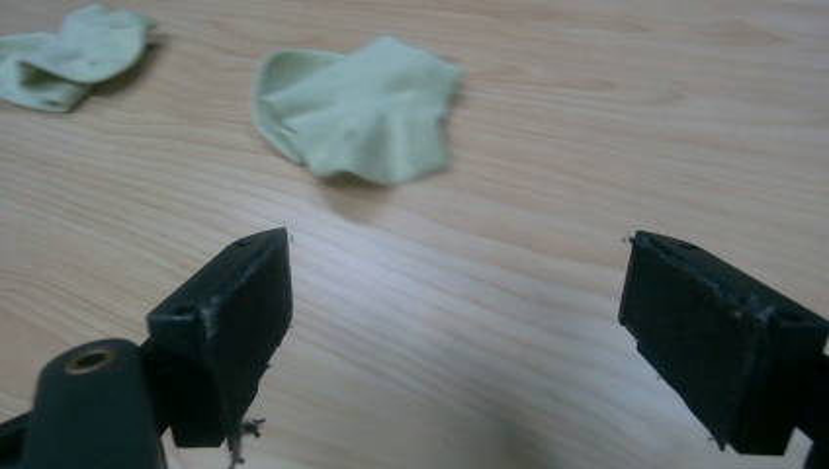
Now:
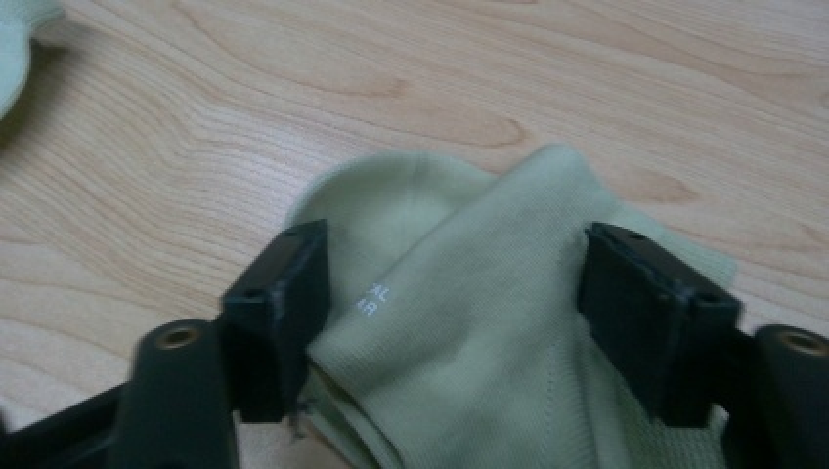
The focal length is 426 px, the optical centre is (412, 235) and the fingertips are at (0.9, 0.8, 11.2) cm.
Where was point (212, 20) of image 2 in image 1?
[229, 24]
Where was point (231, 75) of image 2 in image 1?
[238, 44]
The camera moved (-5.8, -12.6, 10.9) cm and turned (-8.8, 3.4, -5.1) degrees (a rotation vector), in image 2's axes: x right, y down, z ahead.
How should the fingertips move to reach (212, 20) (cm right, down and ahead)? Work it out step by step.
In image 1: (229, 24)
Lens distortion: small
With the camera's turn undone = (229, 24) rotated by (8.8, -3.4, 5.1) degrees = (203, -92)
Disparity in y = -92 − 20 = -112 px
Pixels from centre = -92 − 235 = -327 px
Depth = (focal length × move down − pixels from centre × move ahead) ÷ disparity = (426 × (-12.6) − (-327) × 10.9) ÷ (-112) = (-5367.6 − (-3564.3)) ÷ (-112) = -1803.3 ÷ (-112) = 16.1 cm
Right of the camera ≈ -7.7 cm
Down from the camera ≈ -8.2 cm
From the fingertips = (right, down, depth) − fingertips = (-7.7, -8.2, 16.1) − (0.9, 0.8, 11.2) = (-8.6, -9.0, 4.9) cm
Between the fingers? no
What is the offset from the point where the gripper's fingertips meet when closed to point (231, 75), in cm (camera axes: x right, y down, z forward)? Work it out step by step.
In image 1: (238, 44)
Lens distortion: small
With the camera's turn undone = (238, 44) rotated by (8.8, -3.4, 5.1) degrees = (213, -66)
Disparity in y = -66 − 75 = -141 px
Pixels from centre = -66 − 235 = -301 px
Depth = (focal length × move down − pixels from centre × move ahead) ÷ disparity = (426 × (-12.6) − (-301) × 10.9) ÷ (-141) = (-5367.6 − (-3280.9)) ÷ (-141) = -2086.7 ÷ (-141) = 14.8 cm
Right of the camera = (x − centre x) × depth ÷ focal length = (231 − 412) × 14.8 ÷ 426 = -6.3 cm
Down from the camera = (y − centre y) × depth ÷ focal length = (75 − 235) × 14.8 ÷ 426 = -5.6 cm
From the fingertips = (right, down, depth) − fingertips = (-6.3, -5.6, 14.8) − (0.9, 0.8, 11.2) = (-7.2, -6.4, 3.6) cm
Between the fingers? no
